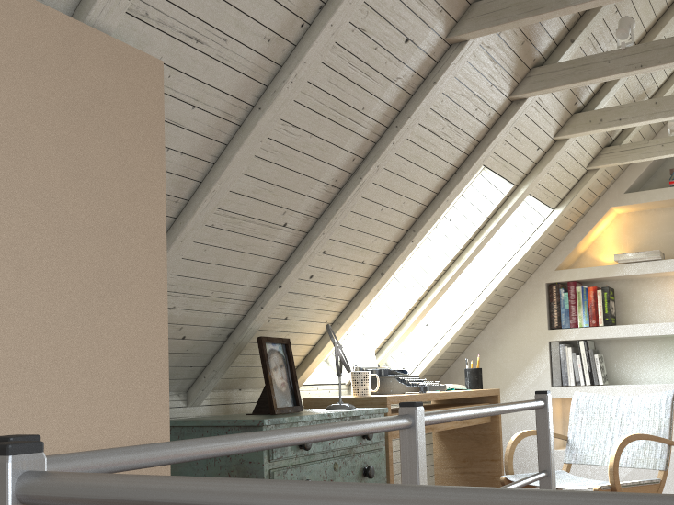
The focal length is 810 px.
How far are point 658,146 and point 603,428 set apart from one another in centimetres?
136

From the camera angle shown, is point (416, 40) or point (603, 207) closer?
point (416, 40)

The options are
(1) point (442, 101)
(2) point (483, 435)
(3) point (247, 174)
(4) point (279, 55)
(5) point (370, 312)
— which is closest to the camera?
(4) point (279, 55)

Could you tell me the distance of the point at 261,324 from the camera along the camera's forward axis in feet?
9.25

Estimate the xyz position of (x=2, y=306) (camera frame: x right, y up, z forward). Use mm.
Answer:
(-541, -87, 1302)

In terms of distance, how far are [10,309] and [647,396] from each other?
283 centimetres

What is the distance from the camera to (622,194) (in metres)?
4.44

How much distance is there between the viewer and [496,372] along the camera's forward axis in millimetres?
4658

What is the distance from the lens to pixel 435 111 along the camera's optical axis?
2.73 m

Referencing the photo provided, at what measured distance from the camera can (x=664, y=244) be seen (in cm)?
449

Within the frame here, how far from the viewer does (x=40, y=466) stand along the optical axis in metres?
0.56

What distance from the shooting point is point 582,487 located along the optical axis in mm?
3127

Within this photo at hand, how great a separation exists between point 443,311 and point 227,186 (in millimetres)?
2380

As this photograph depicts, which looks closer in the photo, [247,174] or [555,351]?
[247,174]

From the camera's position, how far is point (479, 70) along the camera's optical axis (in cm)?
273

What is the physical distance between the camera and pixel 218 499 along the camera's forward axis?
1.48 feet

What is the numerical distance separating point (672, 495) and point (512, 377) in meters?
4.39

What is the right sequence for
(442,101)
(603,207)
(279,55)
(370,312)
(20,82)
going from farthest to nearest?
(603,207) → (370,312) → (442,101) → (279,55) → (20,82)

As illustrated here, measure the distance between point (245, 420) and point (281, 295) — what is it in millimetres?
574

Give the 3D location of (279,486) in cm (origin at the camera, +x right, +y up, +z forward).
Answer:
(-3, -13, 44)

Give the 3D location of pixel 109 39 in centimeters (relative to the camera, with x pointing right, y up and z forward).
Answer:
(-44, 41, 160)

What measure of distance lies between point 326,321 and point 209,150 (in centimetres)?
130

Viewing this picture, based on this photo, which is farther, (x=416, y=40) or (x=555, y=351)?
(x=555, y=351)
